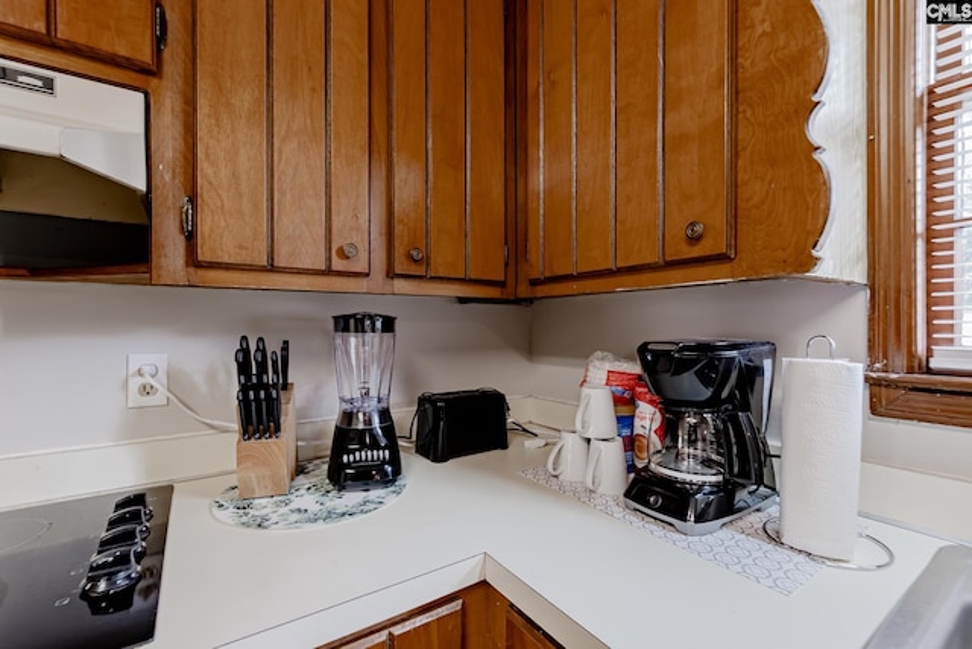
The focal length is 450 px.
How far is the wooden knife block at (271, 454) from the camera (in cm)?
94.3
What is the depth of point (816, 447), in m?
0.70
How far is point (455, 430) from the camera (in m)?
1.27
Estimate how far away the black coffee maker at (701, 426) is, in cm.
85.5
